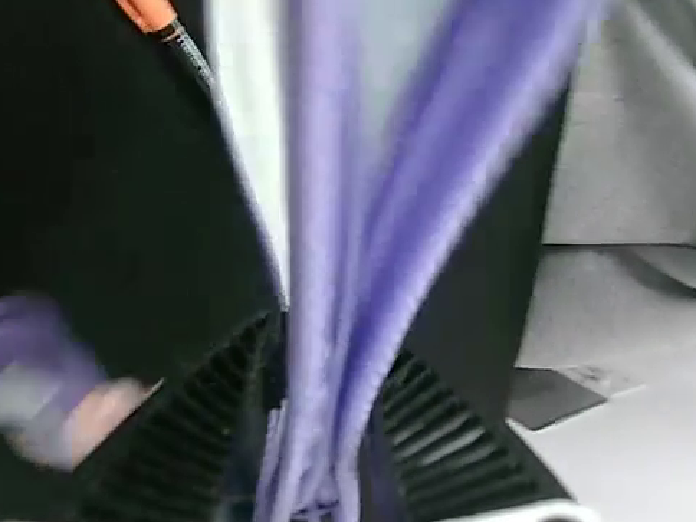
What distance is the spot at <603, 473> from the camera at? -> 110.6 cm.
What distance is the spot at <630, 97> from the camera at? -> 51.4 cm.
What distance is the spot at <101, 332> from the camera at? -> 31.9 cm.
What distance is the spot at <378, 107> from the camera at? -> 11.9 cm.
